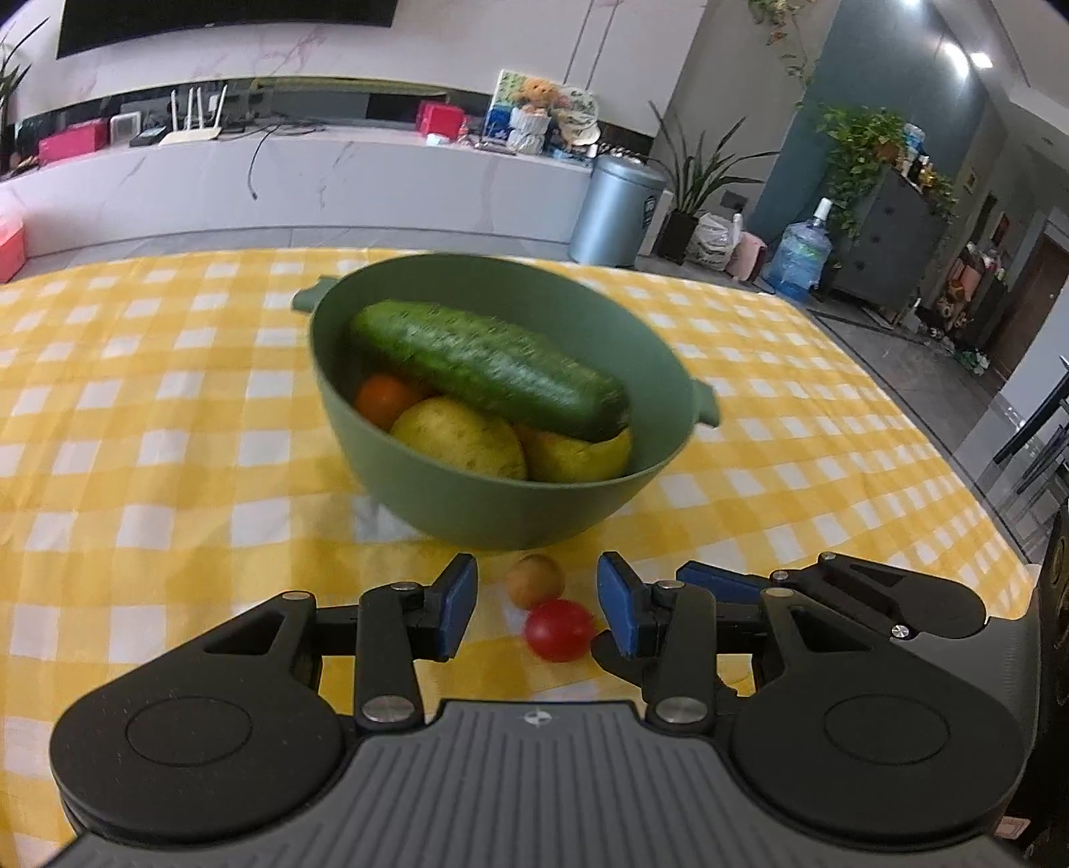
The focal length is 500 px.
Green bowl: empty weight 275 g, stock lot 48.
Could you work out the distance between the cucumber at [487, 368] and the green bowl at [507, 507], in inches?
About 2.2 inches, straight-line.
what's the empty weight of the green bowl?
275 g
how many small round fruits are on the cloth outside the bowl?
Two
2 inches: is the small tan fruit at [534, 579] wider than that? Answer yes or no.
No
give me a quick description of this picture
A robot gripper faces a green bowl of produce on a yellow and white checked tablecloth, with small round fruit lying in front of it and a living room behind.
